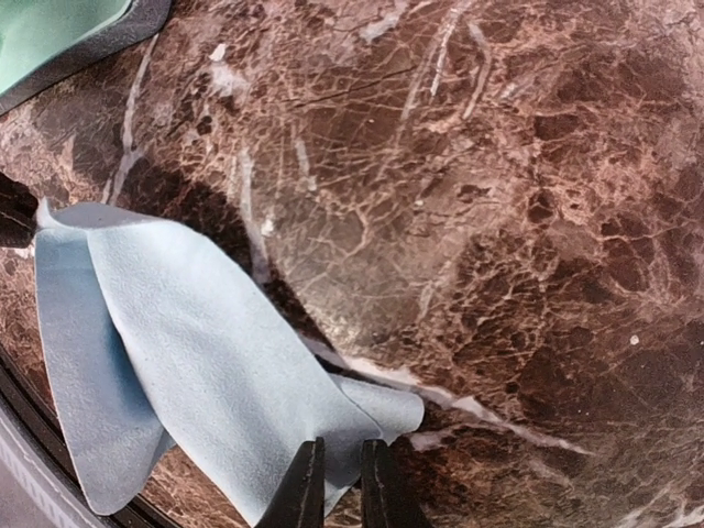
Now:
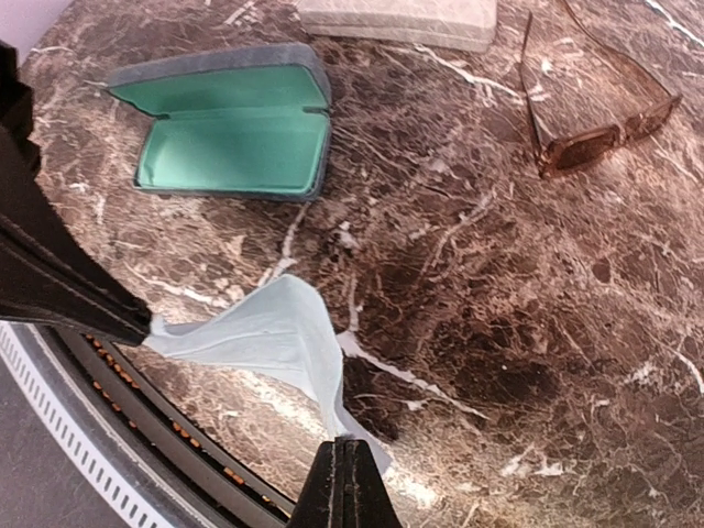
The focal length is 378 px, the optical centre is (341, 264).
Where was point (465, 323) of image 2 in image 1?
[539, 236]
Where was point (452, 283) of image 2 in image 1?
[491, 130]
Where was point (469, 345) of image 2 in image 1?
[551, 294]
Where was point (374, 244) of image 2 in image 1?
[281, 72]
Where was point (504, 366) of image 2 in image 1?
[635, 338]
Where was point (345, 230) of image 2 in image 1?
[220, 61]
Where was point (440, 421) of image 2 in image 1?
[485, 469]
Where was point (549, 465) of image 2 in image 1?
[688, 512]
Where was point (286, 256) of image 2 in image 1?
[128, 149]
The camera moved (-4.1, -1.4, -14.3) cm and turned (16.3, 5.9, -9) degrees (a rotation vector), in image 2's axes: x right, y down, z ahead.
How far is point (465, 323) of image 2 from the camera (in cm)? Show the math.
Match in image 1: (539, 236)
Lens distortion: too large to triangulate
Estimated depth ≈ 22.3 cm
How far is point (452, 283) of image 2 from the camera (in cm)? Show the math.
Match in image 1: (491, 130)
Lens distortion: too large to triangulate
Estimated depth ≈ 22.9 cm
